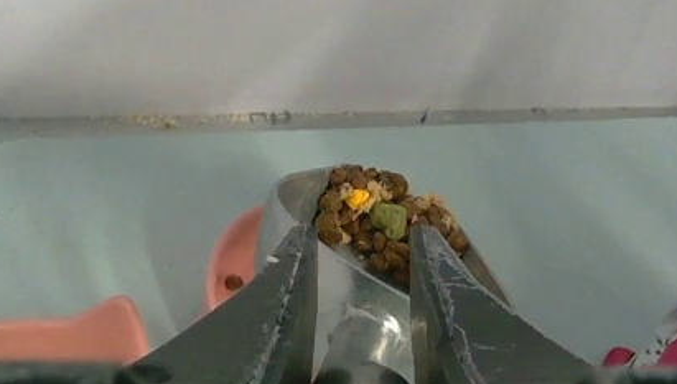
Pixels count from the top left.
> Let me know the depth of the scoop at (328, 206). Report lengths in cm. Round it. Spell it out.
twenty-six centimetres
> From where this photo was taken, how far away is pixel (555, 294)? Report lengths in cm. Round it. Spell it out.
forty-seven centimetres
> Is pixel (343, 203) more than 50 centimetres from where the picture was taken?
nope
> Is the gap between the camera and pixel (10, 211) smaller than 20 centimetres?
nope
> which one closer to camera, pixel (313, 272) or pixel (196, 300)?
pixel (313, 272)
